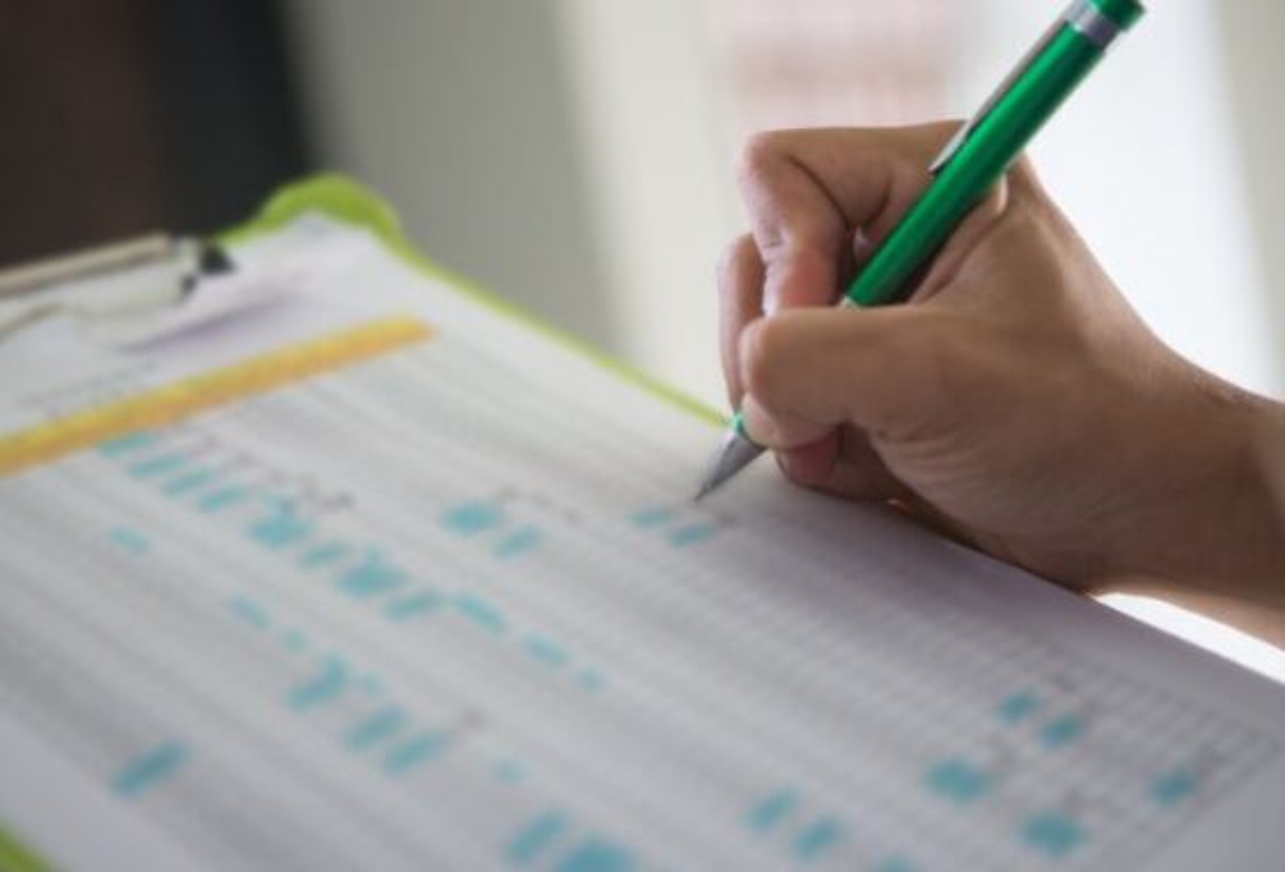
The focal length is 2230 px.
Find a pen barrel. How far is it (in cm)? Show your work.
Position in the image: (976, 166)
Edge pixels: (861, 304), (1084, 35)
Apparent size = sqrt((1084 - 861)**2 + (304 - 35)**2) = 349 px
True size ~ 8.0 cm
Distance = focal length * true size / apparent size = 2230 * 8.0 / 349 = 51.1 cm
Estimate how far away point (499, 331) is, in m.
0.581
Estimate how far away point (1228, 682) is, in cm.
47.7
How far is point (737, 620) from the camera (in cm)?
47.8
